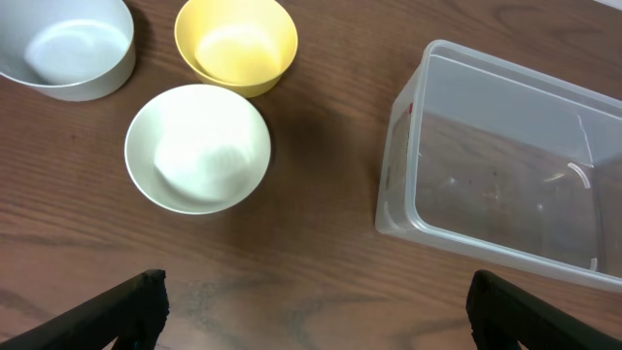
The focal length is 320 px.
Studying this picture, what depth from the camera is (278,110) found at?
1.140ft

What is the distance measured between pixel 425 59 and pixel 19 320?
398 mm

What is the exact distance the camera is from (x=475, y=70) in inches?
12.03

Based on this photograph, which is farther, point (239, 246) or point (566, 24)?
point (566, 24)

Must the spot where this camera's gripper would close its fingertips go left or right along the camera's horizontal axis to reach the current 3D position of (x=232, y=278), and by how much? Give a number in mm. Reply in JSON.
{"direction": "left", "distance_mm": 73}

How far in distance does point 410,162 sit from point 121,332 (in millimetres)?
218

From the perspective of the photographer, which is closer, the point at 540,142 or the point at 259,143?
the point at 259,143

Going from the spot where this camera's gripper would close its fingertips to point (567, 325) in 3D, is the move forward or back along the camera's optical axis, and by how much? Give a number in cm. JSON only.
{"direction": "back", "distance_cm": 3.2}

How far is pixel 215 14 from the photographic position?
338mm

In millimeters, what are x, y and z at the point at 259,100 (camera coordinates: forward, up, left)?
(346, 82, 59)

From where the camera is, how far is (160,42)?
342 millimetres

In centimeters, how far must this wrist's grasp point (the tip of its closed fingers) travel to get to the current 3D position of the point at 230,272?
21.6

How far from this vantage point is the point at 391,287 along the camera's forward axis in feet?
1.040

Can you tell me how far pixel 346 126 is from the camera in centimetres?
35.9

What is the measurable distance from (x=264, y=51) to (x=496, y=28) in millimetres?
347

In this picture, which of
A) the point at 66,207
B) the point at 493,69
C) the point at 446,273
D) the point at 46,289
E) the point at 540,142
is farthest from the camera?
the point at 540,142

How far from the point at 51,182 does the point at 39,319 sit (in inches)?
4.50

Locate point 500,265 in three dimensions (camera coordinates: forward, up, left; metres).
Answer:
(0.350, -0.101, -0.209)

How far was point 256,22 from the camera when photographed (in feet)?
1.166

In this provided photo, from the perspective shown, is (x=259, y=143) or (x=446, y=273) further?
(x=446, y=273)

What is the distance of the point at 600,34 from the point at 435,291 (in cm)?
51.7

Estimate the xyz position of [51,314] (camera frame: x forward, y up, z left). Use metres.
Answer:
(0.253, -0.112, 0.212)

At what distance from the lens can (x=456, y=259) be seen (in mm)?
341

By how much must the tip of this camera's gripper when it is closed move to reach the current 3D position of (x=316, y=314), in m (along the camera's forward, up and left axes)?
(0.199, -0.096, -0.004)

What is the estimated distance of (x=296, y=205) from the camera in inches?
12.63

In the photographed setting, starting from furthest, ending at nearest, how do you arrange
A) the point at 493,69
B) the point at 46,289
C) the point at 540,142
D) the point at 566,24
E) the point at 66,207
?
1. the point at 566,24
2. the point at 540,142
3. the point at 493,69
4. the point at 66,207
5. the point at 46,289

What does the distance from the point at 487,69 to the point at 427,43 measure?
0.142m
